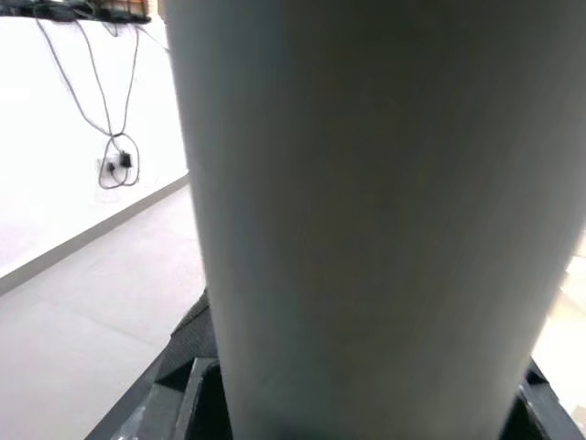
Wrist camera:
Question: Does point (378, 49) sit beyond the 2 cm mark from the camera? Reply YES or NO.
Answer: YES

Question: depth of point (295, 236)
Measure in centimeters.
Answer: The camera is 4.7 cm from point (295, 236).

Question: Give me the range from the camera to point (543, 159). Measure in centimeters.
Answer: Point (543, 159) sits about 4.2 cm away.

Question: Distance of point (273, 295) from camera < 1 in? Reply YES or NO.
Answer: NO

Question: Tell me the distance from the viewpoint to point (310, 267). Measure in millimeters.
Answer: It's roughly 49 mm from the lens.

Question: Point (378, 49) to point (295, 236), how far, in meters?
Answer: ~0.023 m

